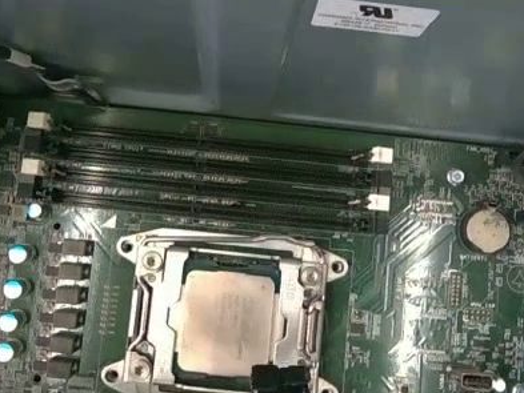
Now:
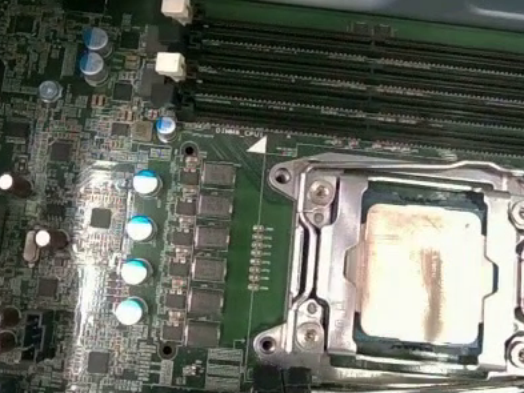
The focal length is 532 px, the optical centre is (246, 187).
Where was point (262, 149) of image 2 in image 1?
[112, 225]
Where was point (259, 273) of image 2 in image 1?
[107, 321]
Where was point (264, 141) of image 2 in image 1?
[114, 219]
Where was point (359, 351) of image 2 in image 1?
[176, 381]
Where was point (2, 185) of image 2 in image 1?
out of view
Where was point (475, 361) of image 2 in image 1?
hidden
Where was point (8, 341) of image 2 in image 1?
out of view
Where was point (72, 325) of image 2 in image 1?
out of view
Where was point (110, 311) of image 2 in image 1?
out of view
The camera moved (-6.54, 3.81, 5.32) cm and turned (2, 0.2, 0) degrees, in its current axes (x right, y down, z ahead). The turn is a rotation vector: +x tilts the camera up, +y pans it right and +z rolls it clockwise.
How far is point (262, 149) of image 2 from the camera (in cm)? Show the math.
Match in image 1: (112, 225)
Lens distortion: small
Without the rotation = (112, 225) rotated by (-2, -0.2, 0) degrees = (110, 244)
Disparity in x = 110 − 262 = -152 px
Pixels from centre = 110 − 246 = -136 px
Depth = (focal length × move right − pixels from centre × move ahead) / disparity = (532 × (-6.54) − (-136) × 5.32) / (-152) = (-3479.28 − (-723.52)) / (-152) = -2755.76 / (-152) = 18.1 cm
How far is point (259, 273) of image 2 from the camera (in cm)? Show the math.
Match in image 1: (107, 321)
Lens distortion: small
Without the rotation = (107, 321) rotated by (-2, -0.2, 0) degrees = (104, 341)
Disparity in x = 104 − 259 = -155 px
Pixels from centre = 104 − 246 = -142 px
Depth = (focal length × move right − pixels from centre × move ahead) / disparity = (532 × (-6.54) − (-142) × 5.32) / (-155) = (-3479.28 − (-755.44)) / (-155) = -2723.84 / (-155) = 17.6 cm
